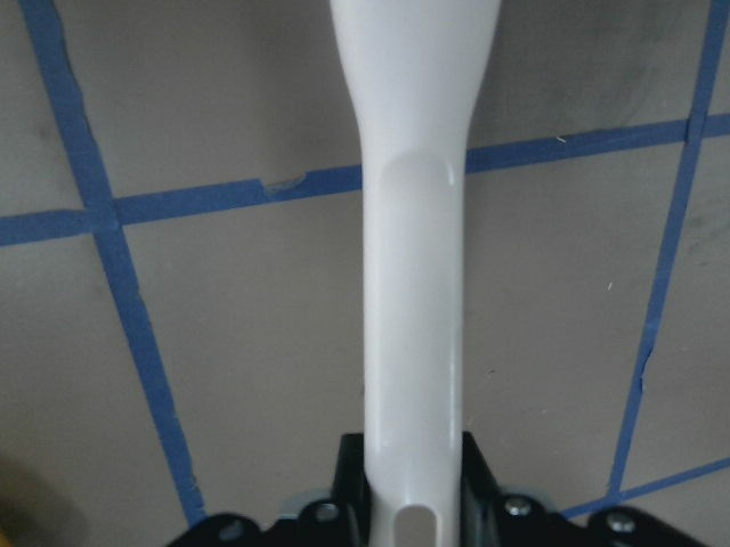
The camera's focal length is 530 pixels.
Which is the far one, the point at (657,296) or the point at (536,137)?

the point at (657,296)

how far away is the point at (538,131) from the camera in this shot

21.1 cm

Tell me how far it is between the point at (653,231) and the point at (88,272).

24.4 cm

